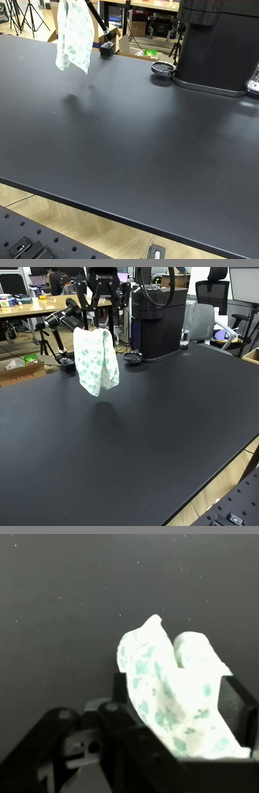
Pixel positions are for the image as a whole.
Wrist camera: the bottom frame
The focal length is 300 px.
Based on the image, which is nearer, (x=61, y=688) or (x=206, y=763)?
(x=206, y=763)

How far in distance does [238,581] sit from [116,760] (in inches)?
14.68

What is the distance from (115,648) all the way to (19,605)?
13.9cm

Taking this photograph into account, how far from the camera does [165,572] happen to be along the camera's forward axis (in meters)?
0.402

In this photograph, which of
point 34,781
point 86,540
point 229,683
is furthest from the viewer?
point 86,540

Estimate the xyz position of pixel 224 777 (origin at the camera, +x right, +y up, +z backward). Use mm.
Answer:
(28, -34, -90)

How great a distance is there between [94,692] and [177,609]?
161mm

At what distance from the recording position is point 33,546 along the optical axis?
0.382 metres

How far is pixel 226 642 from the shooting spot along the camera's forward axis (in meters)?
0.426

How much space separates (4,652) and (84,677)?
0.364ft

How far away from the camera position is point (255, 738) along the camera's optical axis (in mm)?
127

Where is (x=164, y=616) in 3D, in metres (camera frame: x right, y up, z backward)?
(0.047, 0.064, -0.412)

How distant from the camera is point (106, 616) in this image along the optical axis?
405 mm

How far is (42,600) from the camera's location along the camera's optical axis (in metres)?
0.394

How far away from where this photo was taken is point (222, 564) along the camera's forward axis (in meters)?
0.407

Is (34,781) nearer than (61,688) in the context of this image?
Yes

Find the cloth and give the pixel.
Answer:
[176,714]

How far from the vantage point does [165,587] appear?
40.6 cm
